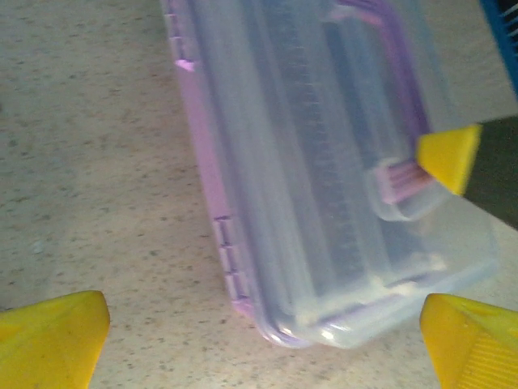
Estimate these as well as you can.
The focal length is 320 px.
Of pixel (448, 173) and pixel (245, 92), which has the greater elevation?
The one that's higher is pixel (448, 173).
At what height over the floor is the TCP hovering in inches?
The tool tip's height over the floor is 6.1 in.
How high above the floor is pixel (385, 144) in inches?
Relative to the floor, the height of pixel (385, 144) is 4.6 in.
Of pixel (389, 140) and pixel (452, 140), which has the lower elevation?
Of pixel (389, 140) and pixel (452, 140), pixel (389, 140) is lower.
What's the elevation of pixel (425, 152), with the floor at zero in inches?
Relative to the floor, the height of pixel (425, 152) is 5.1 in.
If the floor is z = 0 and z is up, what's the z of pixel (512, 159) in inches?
Relative to the floor, the height of pixel (512, 159) is 6.7 in.
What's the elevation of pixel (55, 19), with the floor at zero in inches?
Pixel (55, 19) is 0.0 in above the floor.
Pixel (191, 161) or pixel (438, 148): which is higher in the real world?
The one that's higher is pixel (438, 148).
